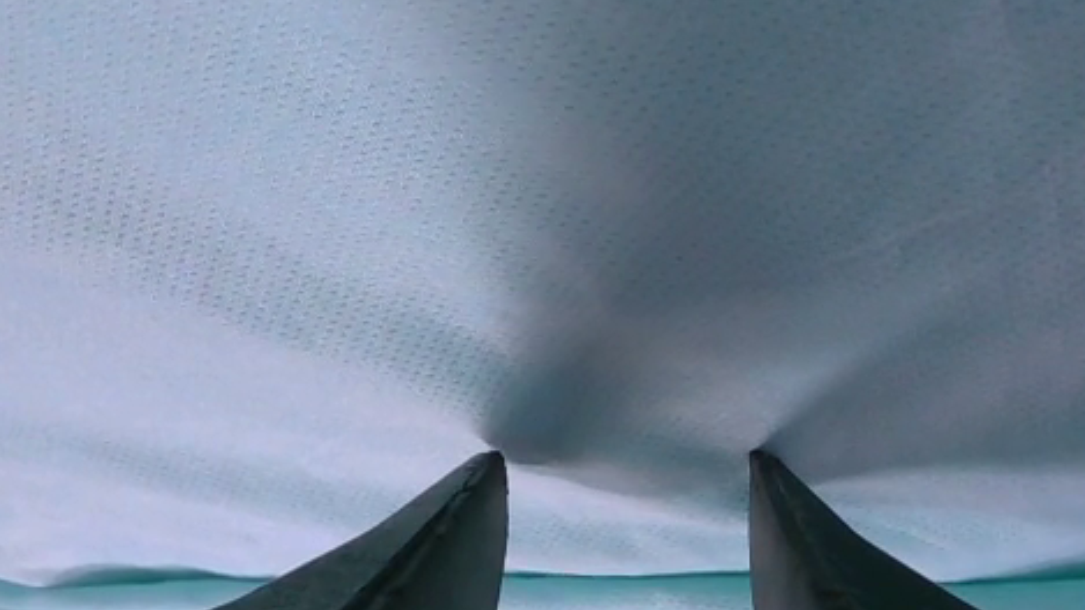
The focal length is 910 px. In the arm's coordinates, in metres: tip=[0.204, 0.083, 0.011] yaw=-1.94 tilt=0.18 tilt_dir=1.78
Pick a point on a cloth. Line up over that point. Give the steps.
Cloth: at (919, 155)
Where the gripper would land: (626, 464)
Offset right in the image ≈ 0.032 m
Offset up in the image ≈ 0.069 m
Image right, in the arm's axes = (cos(yaw), sin(yaw)) = (cos(-1.94), sin(-1.94)) = (-0.361, -0.933)
Image up, in the arm's axes = (-sin(yaw), cos(yaw)) = (0.933, -0.361)
Move = offset right * image right + offset up * image up = 0.032 * (-0.361, -0.933) + 0.069 * (0.933, -0.361) = (0.053, -0.055) m
Goal = tip + move = (0.204, 0.083) + (0.053, -0.055) = (0.257, 0.028) m
Distance to move = sqrt(0.053^2 + (-0.055)^2) = 0.076 m
Lined up to begin with (within 0.02 m)? 0.076 >= 0.02, so no
